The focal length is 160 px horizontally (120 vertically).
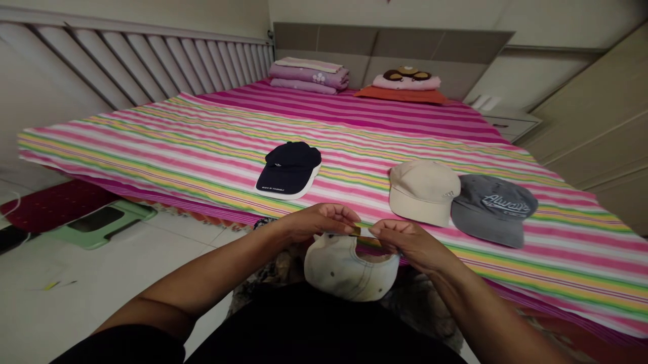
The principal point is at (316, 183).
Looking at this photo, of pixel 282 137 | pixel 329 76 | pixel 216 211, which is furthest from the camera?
pixel 329 76

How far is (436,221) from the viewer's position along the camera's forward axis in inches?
15.86

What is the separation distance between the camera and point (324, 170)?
0.552 metres

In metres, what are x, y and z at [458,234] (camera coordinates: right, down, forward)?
(0.355, 0.169, 0.397)

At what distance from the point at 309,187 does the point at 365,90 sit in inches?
55.46

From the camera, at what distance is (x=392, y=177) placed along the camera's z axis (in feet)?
1.663

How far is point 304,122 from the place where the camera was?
2.831 feet

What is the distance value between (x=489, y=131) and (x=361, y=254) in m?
1.233

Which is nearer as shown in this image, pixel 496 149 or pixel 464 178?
pixel 464 178

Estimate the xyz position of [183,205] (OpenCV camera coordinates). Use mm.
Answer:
(-558, 120, 667)

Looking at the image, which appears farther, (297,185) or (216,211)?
(216,211)

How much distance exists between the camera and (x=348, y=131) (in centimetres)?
80.8

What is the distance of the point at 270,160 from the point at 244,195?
15.8 centimetres

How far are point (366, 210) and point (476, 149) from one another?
724 millimetres

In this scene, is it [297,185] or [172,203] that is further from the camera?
[172,203]

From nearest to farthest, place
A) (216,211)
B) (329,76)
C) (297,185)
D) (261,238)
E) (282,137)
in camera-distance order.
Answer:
1. (261,238)
2. (297,185)
3. (216,211)
4. (282,137)
5. (329,76)

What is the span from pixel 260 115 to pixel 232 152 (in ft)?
1.512

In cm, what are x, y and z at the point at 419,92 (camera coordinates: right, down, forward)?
(81.9, -96.2, 126.4)

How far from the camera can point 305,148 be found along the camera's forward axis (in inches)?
19.00

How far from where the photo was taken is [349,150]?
651 mm

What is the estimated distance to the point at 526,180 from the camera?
567mm

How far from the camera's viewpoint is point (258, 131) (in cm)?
75.0

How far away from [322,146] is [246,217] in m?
0.477
